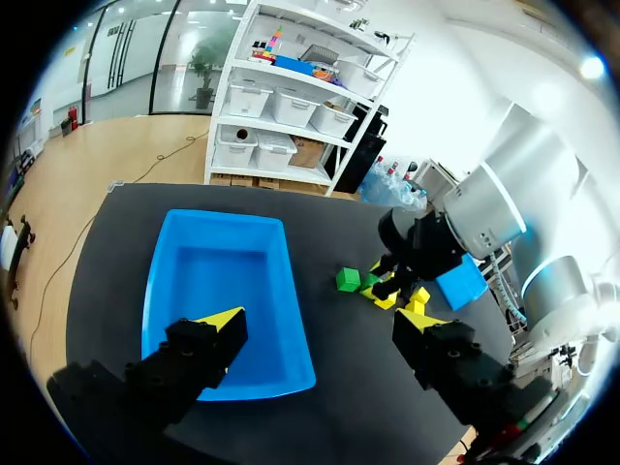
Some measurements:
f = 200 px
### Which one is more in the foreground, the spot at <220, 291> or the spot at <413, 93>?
The spot at <220, 291>.

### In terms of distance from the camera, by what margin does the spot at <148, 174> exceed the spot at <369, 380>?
35.6 in.

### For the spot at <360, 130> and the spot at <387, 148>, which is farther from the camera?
The spot at <387, 148>.

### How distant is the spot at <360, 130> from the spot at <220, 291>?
63.0 in.

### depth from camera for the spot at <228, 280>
10.6 in.

